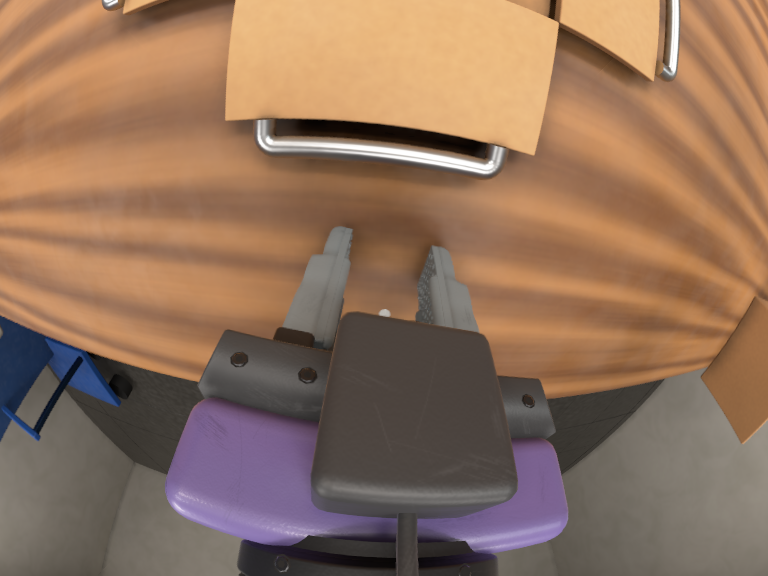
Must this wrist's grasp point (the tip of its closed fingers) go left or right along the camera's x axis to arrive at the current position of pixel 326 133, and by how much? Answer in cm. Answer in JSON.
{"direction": "left", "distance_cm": 2.8}

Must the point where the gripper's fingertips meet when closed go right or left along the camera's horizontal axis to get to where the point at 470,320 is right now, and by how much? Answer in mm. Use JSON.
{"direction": "right", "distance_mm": 32}

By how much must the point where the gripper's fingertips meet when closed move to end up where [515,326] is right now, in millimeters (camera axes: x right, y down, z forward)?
(92, 43, 37)

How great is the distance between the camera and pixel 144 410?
1734 millimetres

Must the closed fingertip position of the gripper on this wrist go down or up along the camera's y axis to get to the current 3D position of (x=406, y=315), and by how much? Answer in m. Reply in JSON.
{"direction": "down", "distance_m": 0.033}

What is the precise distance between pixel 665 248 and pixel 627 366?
0.154 meters

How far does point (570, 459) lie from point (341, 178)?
13.060 feet

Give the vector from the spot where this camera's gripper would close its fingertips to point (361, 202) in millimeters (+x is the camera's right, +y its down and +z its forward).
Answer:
(-13, -27, -15)

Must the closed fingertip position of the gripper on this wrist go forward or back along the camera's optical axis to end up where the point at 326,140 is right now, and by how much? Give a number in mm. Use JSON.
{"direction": "back", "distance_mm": 51}

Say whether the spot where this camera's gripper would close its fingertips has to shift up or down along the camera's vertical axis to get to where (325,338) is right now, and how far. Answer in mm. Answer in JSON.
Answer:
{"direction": "down", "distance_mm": 32}

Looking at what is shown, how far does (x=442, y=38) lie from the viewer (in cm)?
8.6

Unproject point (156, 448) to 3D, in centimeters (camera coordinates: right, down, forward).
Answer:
(-253.7, 178.9, 223.2)

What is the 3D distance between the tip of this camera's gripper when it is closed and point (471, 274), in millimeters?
52

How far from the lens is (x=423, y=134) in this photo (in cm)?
12.4

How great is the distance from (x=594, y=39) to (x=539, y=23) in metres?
0.032

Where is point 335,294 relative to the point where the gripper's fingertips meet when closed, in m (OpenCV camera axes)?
(-0.019, 0.018, -0.051)

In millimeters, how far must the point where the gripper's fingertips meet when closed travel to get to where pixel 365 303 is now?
35

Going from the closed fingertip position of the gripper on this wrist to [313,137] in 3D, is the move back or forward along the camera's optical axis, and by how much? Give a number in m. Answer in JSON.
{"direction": "back", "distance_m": 0.051}

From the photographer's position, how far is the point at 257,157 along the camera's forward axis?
125 millimetres

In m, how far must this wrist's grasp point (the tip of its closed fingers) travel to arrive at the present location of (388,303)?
0.033
